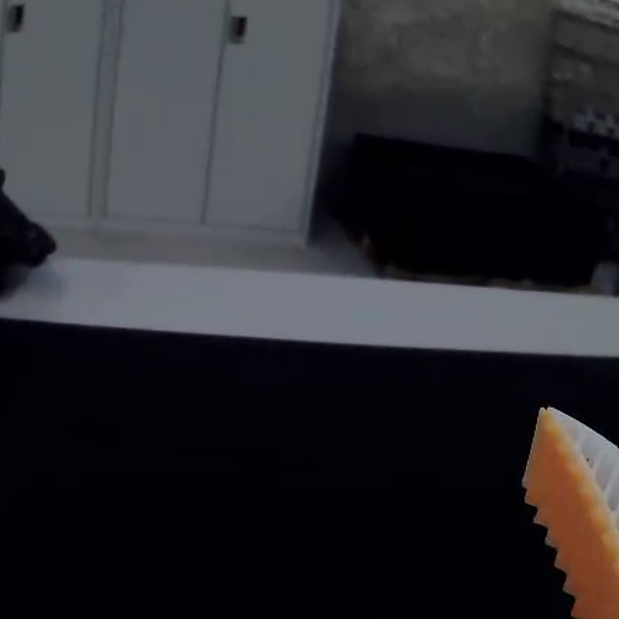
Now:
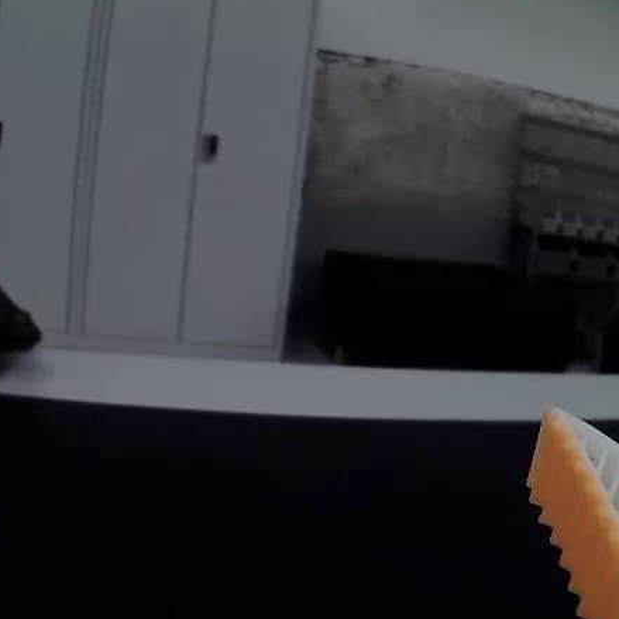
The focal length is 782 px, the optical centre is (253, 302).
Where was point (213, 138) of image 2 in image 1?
[241, 20]
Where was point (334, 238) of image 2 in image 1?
[363, 122]
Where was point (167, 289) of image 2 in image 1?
[191, 171]
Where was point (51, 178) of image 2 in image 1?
[74, 60]
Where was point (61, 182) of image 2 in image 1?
[84, 64]
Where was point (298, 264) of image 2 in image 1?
[325, 146]
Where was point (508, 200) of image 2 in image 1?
[539, 94]
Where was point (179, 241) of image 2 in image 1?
[205, 123]
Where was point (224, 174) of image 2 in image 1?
[252, 55]
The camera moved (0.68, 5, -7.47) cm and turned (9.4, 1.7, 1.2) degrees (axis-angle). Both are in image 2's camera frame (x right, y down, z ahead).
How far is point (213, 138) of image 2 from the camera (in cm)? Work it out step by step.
Same point in image 1: (241, 20)
Lens distortion: too large to triangulate
Depth by eye ≈ 345.4 cm
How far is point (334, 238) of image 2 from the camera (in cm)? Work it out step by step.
Same point in image 1: (363, 122)
Lens distortion: too large to triangulate
Depth by eye ≈ 421.2 cm
